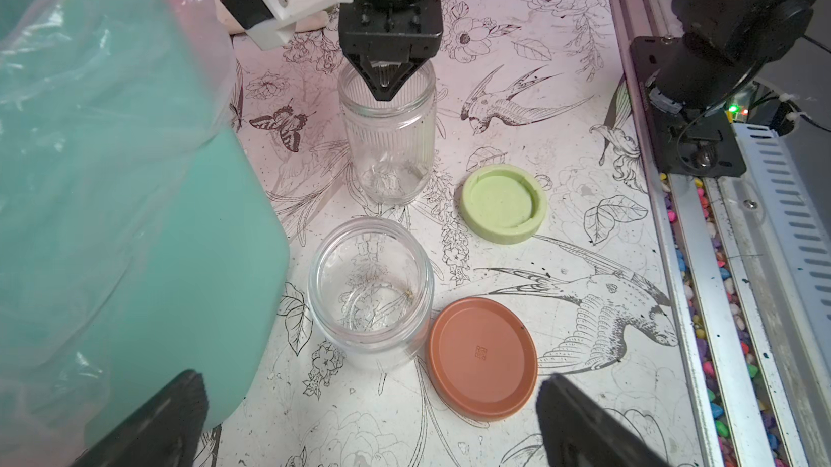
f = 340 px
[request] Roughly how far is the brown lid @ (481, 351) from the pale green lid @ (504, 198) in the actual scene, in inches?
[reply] Around 5.7 in
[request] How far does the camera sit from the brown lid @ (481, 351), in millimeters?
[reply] Around 262 mm
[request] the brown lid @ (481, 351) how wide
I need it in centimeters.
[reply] Around 8.2 cm
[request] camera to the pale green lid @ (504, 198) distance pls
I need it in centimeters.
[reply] Around 34.0 cm
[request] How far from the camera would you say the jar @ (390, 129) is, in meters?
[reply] Around 0.280 m
